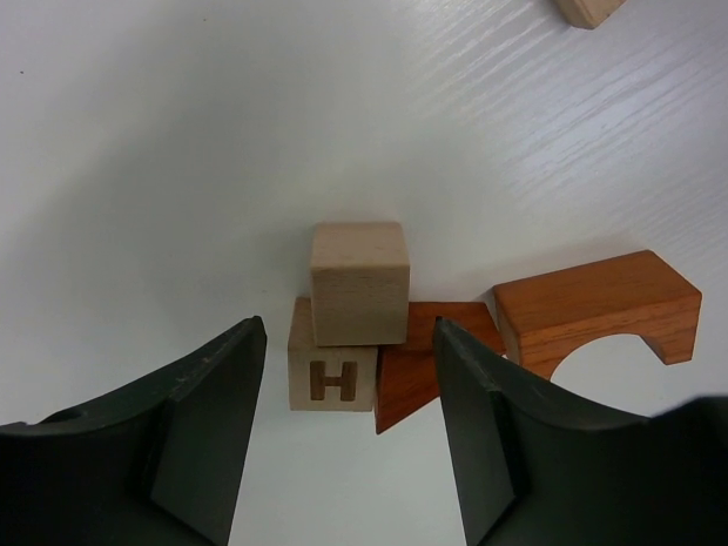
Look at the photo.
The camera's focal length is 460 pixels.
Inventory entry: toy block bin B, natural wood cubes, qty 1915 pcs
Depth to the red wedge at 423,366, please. 6.0 in.
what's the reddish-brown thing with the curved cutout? It's an arch-shaped wooden block.
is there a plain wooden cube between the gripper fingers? Yes, a plain wooden cube sits between the two fingers.
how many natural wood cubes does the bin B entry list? The entry lists 1915 pcs.
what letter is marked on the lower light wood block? It has a letter H on its front face.
